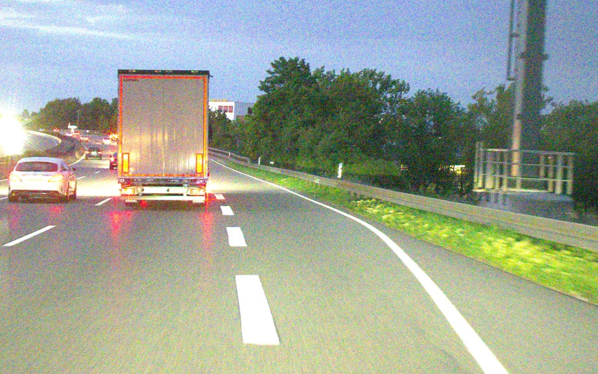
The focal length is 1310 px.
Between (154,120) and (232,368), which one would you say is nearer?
(232,368)

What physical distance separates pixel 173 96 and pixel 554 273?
2034cm

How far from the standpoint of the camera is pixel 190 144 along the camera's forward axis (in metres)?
35.6

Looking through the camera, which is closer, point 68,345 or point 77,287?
point 68,345

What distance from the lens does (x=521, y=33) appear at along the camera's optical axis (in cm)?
3375

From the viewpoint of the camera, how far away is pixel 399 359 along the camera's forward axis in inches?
396

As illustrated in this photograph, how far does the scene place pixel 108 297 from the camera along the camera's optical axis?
14048 millimetres

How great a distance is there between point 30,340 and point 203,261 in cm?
800

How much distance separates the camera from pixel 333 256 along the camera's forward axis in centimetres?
2034

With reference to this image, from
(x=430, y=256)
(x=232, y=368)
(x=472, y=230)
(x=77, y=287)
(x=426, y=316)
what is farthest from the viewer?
(x=472, y=230)

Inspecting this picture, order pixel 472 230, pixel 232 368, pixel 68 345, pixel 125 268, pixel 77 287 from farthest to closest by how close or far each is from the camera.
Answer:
pixel 472 230 > pixel 125 268 > pixel 77 287 > pixel 68 345 > pixel 232 368

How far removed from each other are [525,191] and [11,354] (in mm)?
22480

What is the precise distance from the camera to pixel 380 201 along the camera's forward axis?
127ft

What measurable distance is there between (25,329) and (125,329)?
88 centimetres

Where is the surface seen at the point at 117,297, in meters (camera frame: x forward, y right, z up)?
(14.07, -1.94, -1.18)

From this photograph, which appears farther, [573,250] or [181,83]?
[181,83]

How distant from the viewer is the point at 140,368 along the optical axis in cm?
958

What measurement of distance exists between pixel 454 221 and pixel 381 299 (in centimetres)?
1074

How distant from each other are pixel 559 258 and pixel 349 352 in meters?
6.92

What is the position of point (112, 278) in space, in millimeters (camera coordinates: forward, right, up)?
(16230, -2316, -1124)

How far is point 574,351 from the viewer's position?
418 inches

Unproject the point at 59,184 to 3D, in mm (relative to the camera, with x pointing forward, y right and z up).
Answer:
(38997, -7122, 75)

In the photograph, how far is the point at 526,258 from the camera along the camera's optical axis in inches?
695
